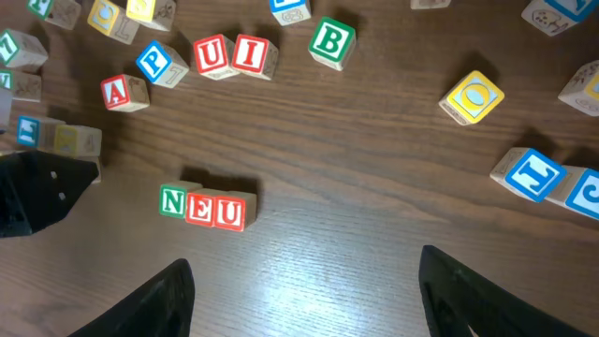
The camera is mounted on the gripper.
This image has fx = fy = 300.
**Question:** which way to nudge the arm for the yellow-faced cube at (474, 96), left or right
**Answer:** right

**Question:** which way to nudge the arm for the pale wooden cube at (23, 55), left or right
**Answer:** left

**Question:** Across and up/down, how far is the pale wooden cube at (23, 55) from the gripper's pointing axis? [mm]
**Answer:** 302 mm left, 45 mm up

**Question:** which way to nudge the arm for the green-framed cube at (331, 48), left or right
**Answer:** right

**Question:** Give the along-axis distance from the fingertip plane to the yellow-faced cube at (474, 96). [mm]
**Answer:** around 157 mm

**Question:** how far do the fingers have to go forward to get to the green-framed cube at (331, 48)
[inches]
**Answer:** around 7.6 in

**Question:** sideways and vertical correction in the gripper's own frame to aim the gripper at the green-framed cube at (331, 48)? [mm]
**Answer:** 27 mm right, 57 mm up

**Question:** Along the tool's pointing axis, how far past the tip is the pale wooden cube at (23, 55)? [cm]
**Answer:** around 27.8 cm

